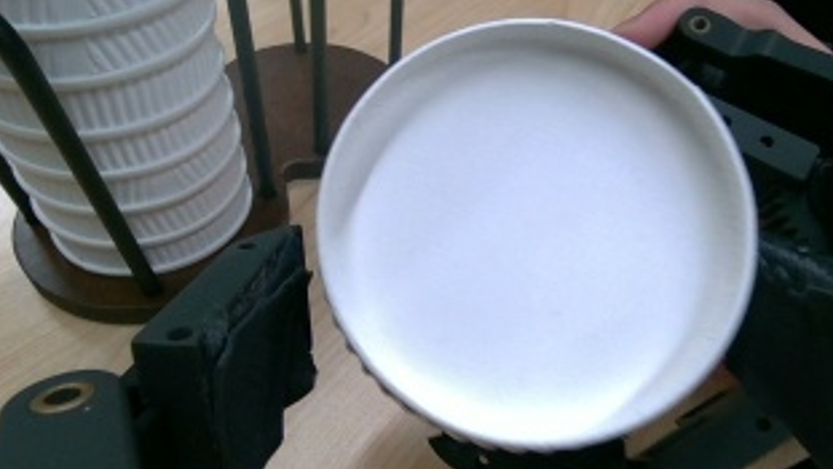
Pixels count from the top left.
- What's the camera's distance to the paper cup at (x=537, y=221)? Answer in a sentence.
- The paper cup at (x=537, y=221) sits 3.3 in from the camera.
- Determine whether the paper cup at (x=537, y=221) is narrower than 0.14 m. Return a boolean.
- True
